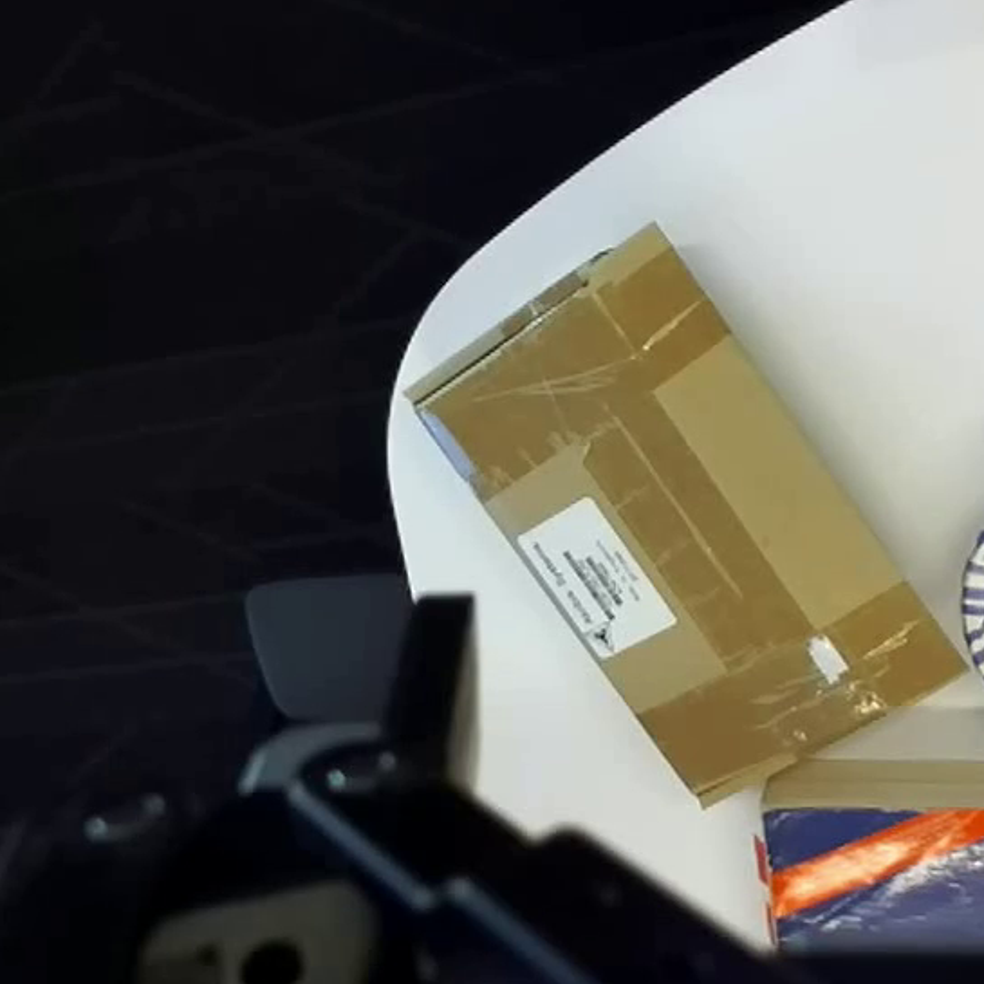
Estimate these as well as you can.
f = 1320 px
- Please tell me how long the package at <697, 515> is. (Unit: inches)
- 10.1 inches.
